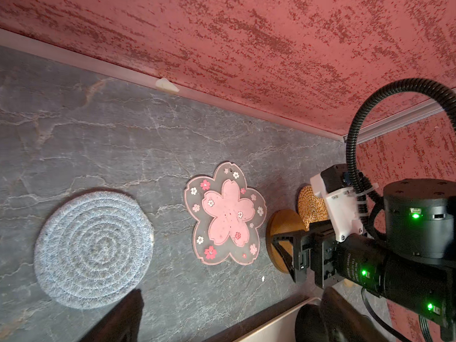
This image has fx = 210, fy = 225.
Nudge the grey woven round a little leftward in the picture: are the brown disc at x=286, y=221 and the grey woven round then further apart or closer together? -> Further apart.
If the brown disc were pushed straight toward the grey woven round, which way would it move from the camera's view, right or left? -> Left.
Of the statements the brown disc is nearer or the grey woven round is nearer, regarding closeness to the lens, which one holds? -> The grey woven round is nearer.
If the two were slid sideways, each keeping its distance from the camera, until they overlapped in the picture, which of the brown disc or the grey woven round would be partly hidden? -> The brown disc.
